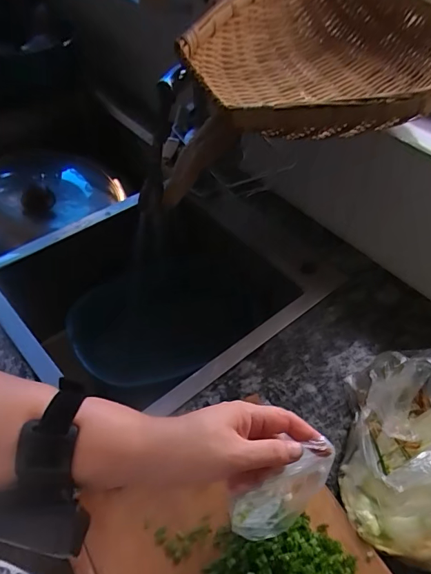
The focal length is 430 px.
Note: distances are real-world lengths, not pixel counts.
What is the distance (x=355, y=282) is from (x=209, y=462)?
45.1cm

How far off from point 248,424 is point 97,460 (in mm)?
112

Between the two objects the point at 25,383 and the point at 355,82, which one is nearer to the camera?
the point at 25,383

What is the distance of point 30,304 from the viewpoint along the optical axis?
755mm

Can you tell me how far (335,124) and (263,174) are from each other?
123 millimetres

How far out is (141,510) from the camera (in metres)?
0.430

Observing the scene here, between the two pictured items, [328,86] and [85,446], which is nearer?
[85,446]

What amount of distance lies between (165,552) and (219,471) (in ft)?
0.568

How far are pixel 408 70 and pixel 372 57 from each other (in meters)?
0.075

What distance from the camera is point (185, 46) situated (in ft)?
1.855

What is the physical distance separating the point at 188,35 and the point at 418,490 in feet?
1.959

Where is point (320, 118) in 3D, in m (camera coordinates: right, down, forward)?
(0.121, -0.192, 0.502)

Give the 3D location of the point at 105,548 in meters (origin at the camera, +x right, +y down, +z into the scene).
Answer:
(-0.107, 0.255, 0.408)

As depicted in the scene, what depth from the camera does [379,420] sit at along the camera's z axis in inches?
18.27

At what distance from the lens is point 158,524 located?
16.67 inches

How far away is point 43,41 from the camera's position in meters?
0.996

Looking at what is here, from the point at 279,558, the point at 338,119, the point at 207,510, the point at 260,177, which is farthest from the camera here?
the point at 260,177

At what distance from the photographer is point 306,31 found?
2.323ft

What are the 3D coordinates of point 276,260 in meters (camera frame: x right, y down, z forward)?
(0.102, -0.042, 0.707)

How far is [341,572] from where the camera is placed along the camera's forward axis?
1.291 feet

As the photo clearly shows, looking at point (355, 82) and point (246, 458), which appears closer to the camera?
point (246, 458)

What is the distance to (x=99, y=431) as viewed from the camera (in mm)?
297

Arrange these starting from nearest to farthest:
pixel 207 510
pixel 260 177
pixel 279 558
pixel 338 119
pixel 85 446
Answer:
pixel 85 446
pixel 279 558
pixel 207 510
pixel 338 119
pixel 260 177
